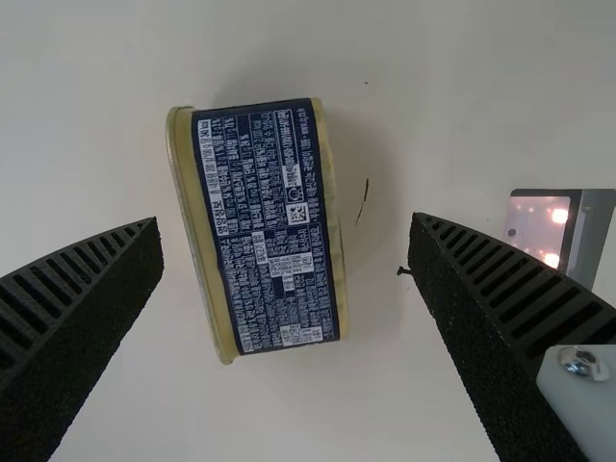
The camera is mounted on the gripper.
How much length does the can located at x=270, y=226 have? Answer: 8.8 cm
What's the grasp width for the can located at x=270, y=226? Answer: 5.0 cm
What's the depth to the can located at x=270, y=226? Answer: 12.7 cm
